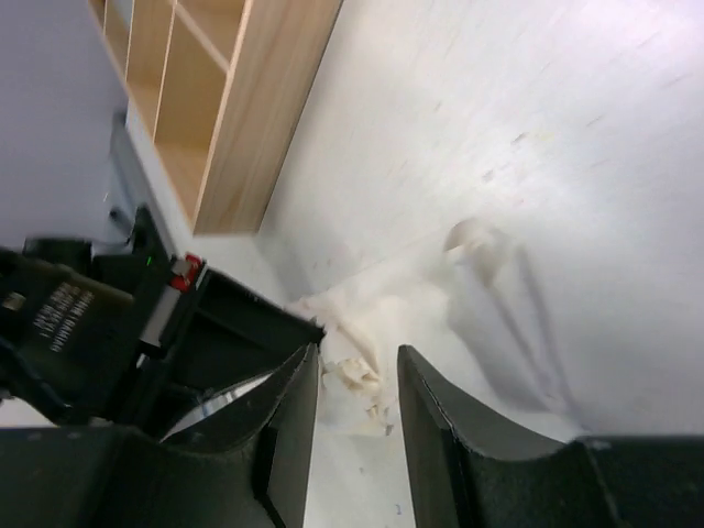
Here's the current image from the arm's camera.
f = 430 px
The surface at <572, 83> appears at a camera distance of 14.5 centimetres.
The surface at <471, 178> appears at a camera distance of 17.9 centimetres.
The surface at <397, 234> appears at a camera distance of 21.3 centimetres.
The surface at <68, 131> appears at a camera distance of 62.5 centimetres.
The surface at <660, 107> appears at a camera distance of 12.7 centimetres.
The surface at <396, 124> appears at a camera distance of 20.8 centimetres.
